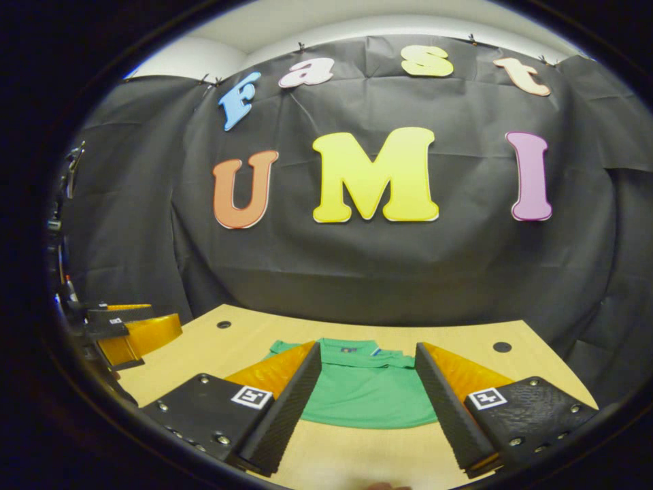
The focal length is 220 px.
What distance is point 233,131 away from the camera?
751mm

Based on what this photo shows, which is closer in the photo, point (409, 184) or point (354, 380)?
point (354, 380)

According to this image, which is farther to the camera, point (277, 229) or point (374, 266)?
point (277, 229)

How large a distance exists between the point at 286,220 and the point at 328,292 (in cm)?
28.1

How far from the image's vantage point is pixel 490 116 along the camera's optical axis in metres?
0.440

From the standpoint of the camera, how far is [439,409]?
0.228ft

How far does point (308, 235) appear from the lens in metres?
0.651

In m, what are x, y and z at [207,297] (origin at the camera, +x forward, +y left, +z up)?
(0.821, 0.527, -0.245)

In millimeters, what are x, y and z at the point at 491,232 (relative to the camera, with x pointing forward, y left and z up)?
(465, -436, 43)

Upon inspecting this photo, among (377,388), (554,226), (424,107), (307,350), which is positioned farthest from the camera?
(424,107)

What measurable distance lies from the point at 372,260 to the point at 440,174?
0.333 meters

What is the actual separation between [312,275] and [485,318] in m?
0.560

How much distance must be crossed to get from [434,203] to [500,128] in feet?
1.296

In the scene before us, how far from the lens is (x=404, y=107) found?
0.542m

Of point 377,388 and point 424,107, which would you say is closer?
point 377,388

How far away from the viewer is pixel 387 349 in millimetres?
488

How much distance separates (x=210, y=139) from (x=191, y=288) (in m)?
0.723

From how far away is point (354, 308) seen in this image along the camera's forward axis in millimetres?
637

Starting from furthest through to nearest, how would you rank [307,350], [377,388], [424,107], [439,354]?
[424,107]
[377,388]
[307,350]
[439,354]

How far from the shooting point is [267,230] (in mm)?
697

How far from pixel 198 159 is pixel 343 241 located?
753 millimetres

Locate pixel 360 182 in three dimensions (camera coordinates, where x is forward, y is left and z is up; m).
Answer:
(0.592, -0.090, 0.200)

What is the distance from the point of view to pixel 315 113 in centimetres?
63.0
